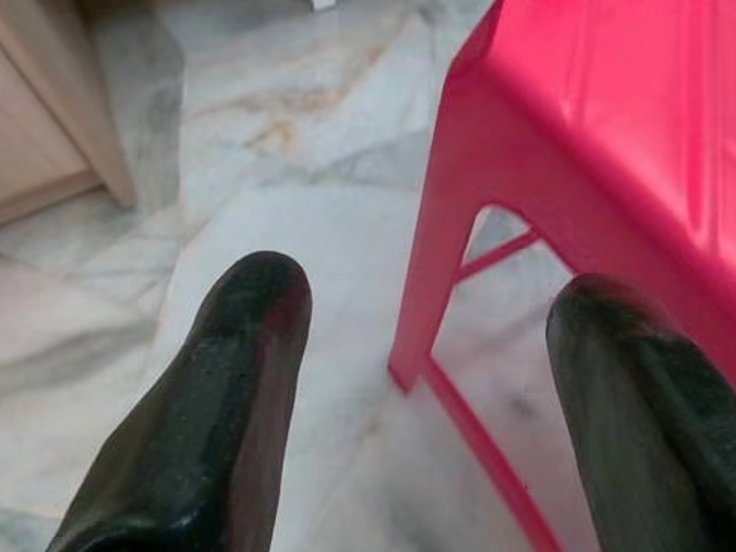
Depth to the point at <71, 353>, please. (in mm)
About 717 millimetres.
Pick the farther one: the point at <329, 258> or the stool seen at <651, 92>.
The point at <329, 258>.
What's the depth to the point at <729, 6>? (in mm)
About 255 millimetres.
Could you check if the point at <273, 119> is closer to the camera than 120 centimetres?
Yes.
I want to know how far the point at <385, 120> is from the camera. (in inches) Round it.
About 34 inches.
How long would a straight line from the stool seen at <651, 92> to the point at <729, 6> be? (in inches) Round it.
About 3 inches.
